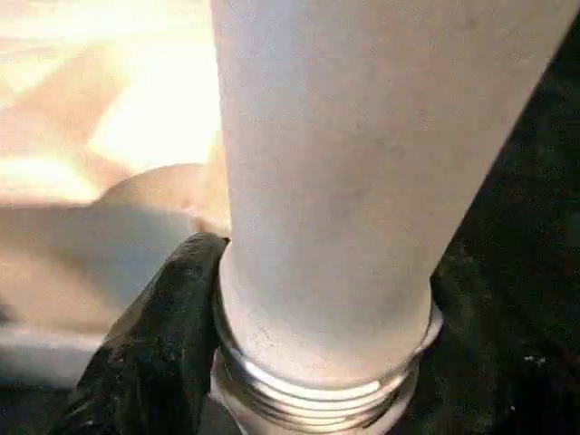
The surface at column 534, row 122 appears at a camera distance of 205 mm.
